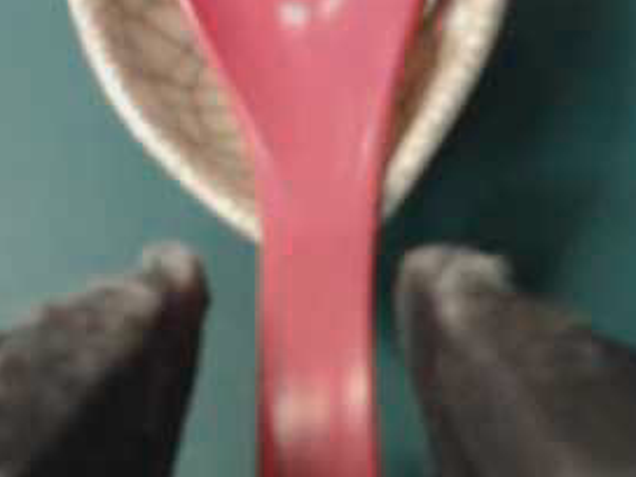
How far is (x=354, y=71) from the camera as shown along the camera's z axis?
0.200 meters

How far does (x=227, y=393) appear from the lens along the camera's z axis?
21.8 centimetres

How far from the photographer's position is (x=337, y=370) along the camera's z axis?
0.597ft

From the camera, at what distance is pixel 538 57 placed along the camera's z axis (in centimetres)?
23.2

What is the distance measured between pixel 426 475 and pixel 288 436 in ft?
0.119

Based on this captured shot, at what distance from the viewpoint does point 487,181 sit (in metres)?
0.225

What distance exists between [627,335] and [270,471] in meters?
0.061

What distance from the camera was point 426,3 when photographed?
21.6 centimetres

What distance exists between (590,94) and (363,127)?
4.7cm

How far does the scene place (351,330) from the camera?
0.184 m

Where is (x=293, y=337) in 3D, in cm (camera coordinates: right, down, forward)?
(-0.3, 1.2, 18.5)

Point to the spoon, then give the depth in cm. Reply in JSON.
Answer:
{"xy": [305, 75], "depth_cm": 20.1}

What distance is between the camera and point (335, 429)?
179 mm

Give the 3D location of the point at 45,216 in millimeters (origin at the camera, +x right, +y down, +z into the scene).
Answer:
(-42, -3, 235)

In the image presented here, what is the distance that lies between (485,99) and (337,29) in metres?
0.035
